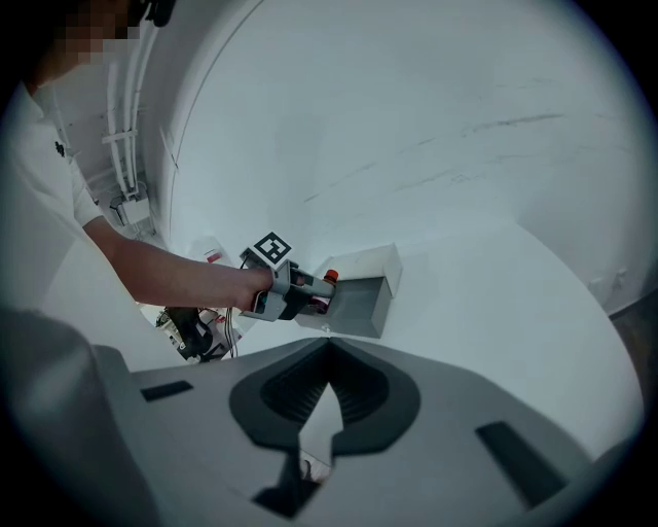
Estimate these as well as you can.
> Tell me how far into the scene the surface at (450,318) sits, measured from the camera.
around 213 mm
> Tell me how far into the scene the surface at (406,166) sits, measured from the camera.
around 379 mm
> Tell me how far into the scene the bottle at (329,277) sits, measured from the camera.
around 353 mm
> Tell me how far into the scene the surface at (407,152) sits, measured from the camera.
around 357 mm
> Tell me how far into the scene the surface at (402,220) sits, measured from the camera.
around 470 mm
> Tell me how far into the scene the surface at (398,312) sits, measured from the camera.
around 284 mm
